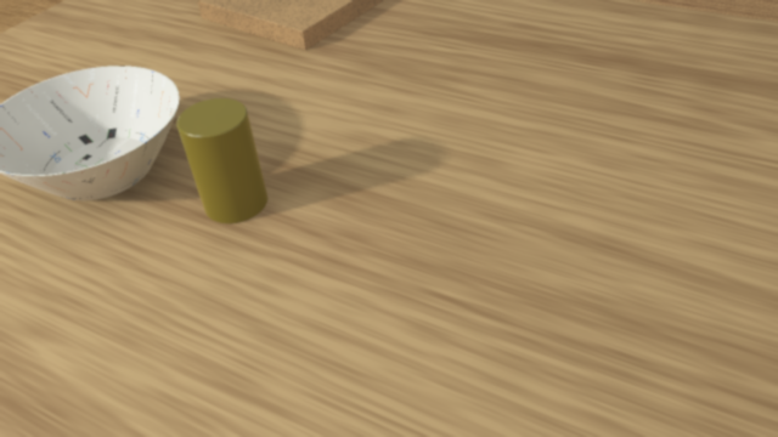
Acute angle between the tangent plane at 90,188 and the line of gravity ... 36°
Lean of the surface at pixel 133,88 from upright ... 33°
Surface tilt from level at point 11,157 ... 55°
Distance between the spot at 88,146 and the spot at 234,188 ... 0.19 m
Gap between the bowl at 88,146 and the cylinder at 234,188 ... 0.03 m
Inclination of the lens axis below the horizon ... 42°
